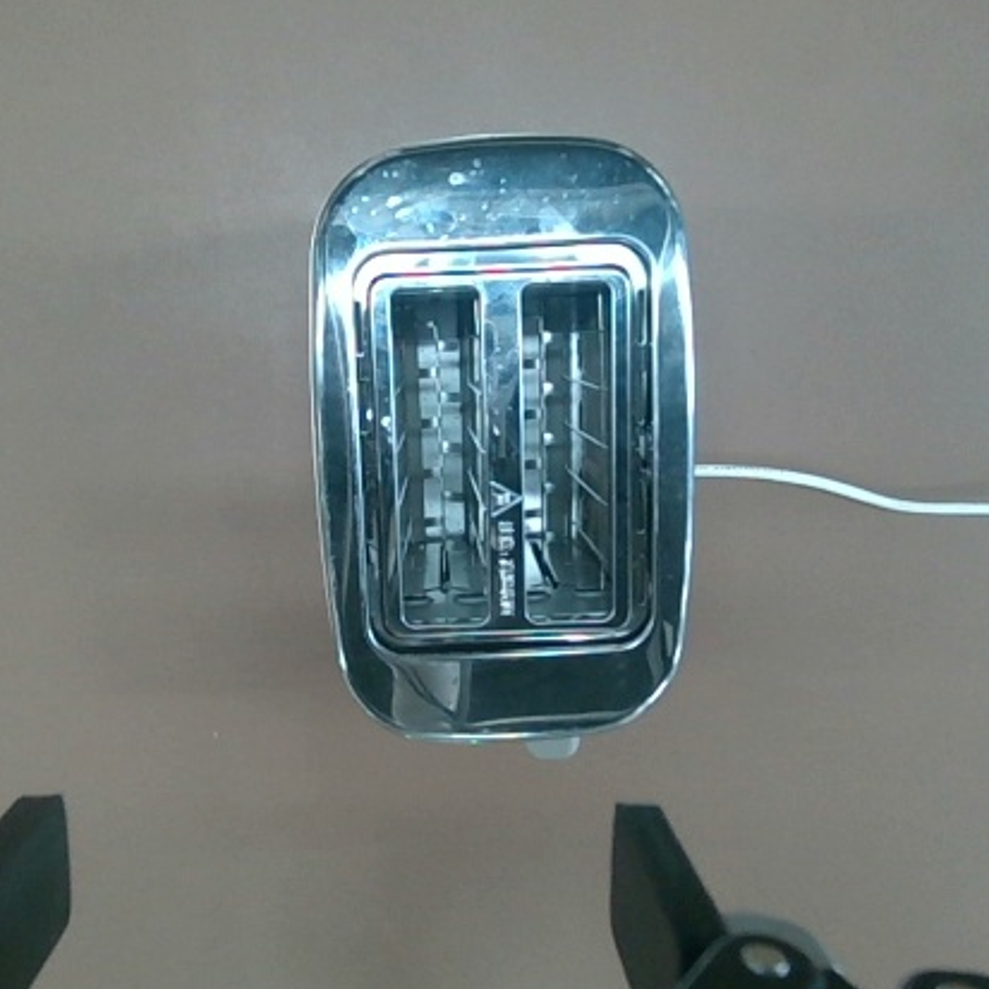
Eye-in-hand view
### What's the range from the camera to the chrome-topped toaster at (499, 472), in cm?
37.9 cm

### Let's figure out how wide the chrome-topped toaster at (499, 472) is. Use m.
0.155 m

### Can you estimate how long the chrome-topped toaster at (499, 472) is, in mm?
248 mm

